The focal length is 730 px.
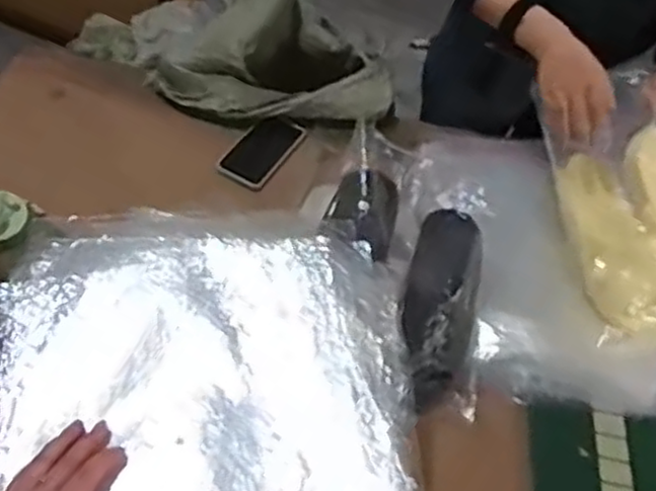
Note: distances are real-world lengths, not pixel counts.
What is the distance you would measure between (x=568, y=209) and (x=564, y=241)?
0.159 ft

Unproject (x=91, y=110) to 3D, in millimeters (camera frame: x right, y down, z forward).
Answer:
(-380, -217, 1140)

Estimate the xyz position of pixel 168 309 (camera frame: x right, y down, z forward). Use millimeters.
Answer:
(-155, 62, 706)

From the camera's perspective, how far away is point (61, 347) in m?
0.671

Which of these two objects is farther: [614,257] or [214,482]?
[614,257]

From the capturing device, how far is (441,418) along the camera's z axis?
99.8 centimetres

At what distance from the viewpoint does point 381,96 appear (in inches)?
51.00

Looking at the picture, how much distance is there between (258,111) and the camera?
124.7 centimetres

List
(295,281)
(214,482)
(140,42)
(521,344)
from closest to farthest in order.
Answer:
(214,482) → (295,281) → (521,344) → (140,42)

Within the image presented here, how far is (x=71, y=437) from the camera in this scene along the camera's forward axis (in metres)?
0.614

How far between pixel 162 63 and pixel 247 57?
0.514ft

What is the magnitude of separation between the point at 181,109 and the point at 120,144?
16.5 centimetres

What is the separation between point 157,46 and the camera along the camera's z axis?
4.635ft

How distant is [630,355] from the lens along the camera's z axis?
3.509 ft

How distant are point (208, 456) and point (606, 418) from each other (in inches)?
24.22

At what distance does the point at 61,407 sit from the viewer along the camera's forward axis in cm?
63.9

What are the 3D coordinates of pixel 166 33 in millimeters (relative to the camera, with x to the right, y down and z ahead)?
(-324, -426, 1429)

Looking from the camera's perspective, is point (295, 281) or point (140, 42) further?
point (140, 42)

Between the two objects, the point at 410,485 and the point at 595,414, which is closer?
the point at 410,485

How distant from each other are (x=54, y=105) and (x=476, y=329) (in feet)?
2.345

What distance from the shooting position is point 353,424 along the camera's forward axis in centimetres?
67.1

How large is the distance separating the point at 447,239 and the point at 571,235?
0.192 m

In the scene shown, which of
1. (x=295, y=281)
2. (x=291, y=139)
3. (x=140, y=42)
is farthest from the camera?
(x=140, y=42)
